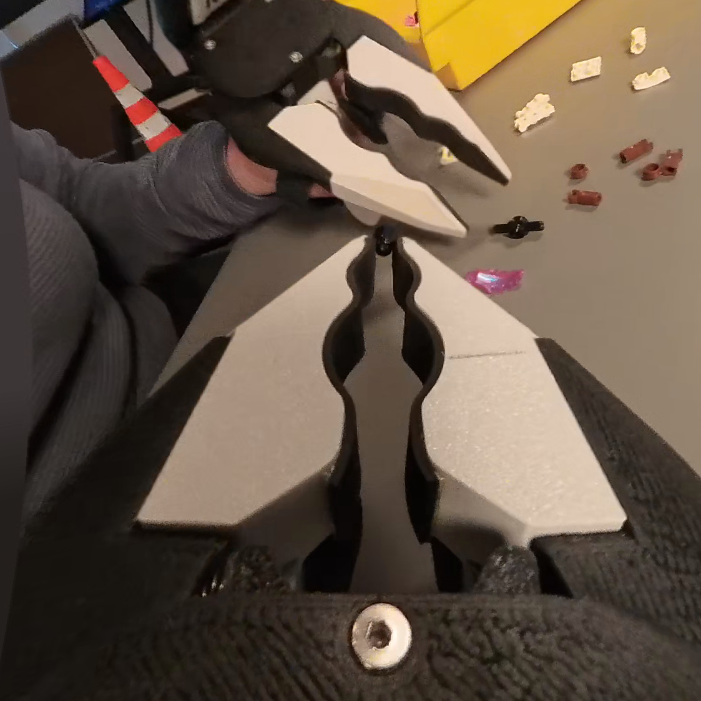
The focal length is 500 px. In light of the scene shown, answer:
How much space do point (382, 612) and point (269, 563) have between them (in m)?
0.01

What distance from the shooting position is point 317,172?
0.22m

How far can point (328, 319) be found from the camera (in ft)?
0.33

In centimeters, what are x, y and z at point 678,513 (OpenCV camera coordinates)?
(4.3, 2.1, 6.6)

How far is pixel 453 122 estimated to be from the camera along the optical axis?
217mm

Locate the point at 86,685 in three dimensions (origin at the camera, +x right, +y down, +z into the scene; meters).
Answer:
(-0.024, 0.030, 0.053)

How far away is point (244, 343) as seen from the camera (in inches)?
3.82

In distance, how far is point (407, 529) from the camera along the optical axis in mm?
171

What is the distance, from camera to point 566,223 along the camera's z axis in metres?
0.21

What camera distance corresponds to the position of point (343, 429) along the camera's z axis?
80 millimetres

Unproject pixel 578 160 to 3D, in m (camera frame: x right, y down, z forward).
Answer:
(0.115, -0.096, 0.235)

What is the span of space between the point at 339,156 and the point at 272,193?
0.13 metres

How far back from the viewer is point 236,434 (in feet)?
0.26

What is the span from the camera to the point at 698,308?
6.38 inches
